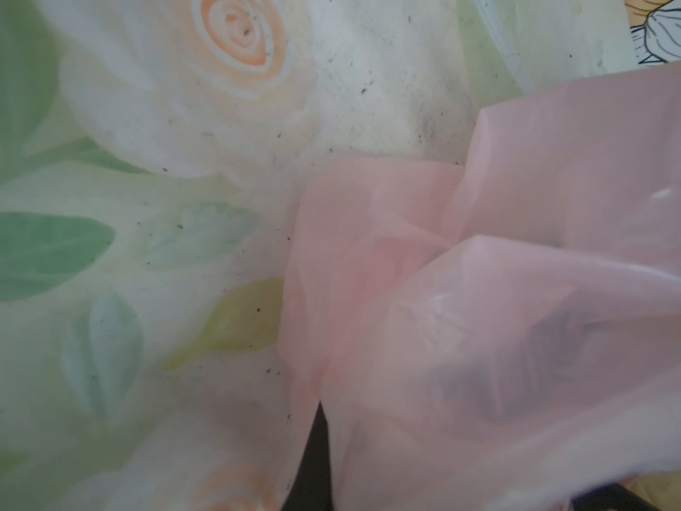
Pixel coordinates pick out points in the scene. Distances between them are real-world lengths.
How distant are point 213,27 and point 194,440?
0.140 metres

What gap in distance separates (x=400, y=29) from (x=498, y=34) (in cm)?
10.2

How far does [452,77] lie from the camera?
175 mm

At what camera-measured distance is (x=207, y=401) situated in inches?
4.15

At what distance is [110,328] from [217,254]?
0.038m

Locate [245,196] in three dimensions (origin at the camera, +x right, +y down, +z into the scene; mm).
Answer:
(-37, -22, 111)

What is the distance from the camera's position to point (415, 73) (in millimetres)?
158

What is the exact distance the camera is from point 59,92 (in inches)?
3.20

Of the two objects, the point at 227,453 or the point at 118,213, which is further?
the point at 227,453

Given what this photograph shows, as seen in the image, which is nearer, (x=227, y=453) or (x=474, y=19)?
(x=227, y=453)

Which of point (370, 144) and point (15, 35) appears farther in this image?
point (370, 144)

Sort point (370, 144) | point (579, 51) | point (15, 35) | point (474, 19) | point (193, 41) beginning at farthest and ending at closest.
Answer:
point (579, 51) > point (474, 19) > point (370, 144) > point (193, 41) > point (15, 35)

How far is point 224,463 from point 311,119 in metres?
0.133

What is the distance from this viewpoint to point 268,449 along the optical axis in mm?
118

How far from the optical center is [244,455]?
113 millimetres

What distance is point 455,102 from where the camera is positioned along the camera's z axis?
177mm

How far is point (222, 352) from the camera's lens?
0.354ft

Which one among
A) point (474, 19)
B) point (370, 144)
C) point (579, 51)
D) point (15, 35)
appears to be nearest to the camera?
point (15, 35)

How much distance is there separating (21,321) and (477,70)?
0.250m

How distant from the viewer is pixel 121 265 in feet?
0.297

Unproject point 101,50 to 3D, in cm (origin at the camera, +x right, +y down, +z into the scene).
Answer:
(-7.4, -5.9, 8.6)

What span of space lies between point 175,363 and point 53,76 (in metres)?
0.089

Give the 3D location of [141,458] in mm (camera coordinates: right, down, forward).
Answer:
(-65, 62, 95)
